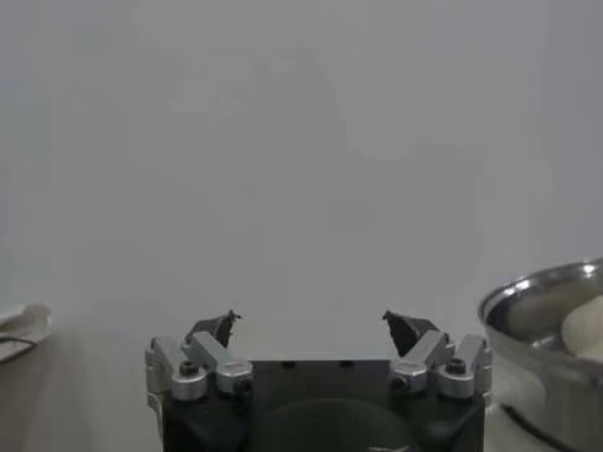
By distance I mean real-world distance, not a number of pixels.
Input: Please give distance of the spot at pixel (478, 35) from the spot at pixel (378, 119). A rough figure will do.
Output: 199 mm
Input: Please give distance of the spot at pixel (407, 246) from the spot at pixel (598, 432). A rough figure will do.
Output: 414 mm
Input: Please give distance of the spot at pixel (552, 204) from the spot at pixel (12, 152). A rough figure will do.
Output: 889 mm
